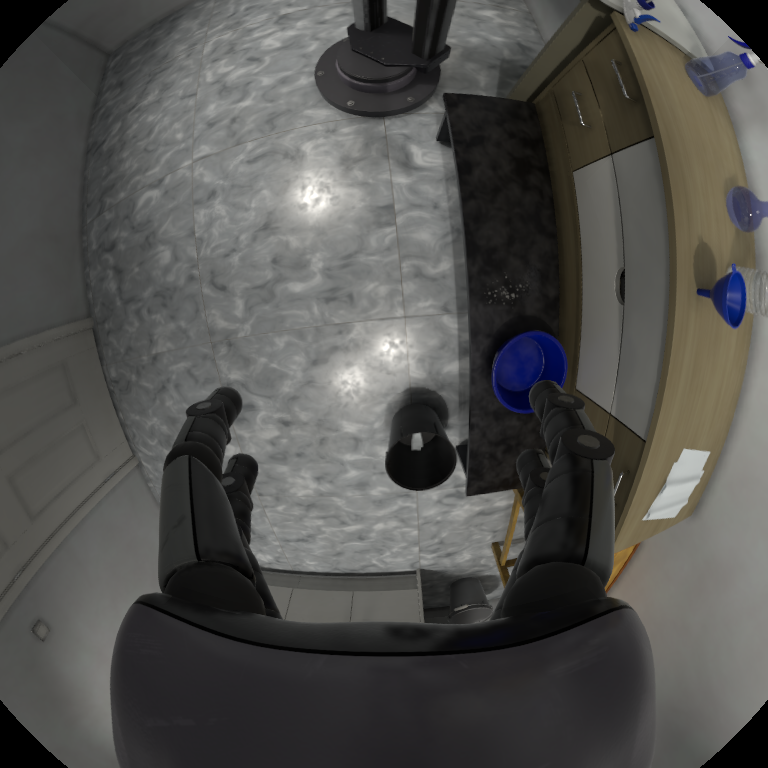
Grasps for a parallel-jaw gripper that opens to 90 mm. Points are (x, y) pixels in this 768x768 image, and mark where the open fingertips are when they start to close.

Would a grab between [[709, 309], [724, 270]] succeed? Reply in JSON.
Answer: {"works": true}

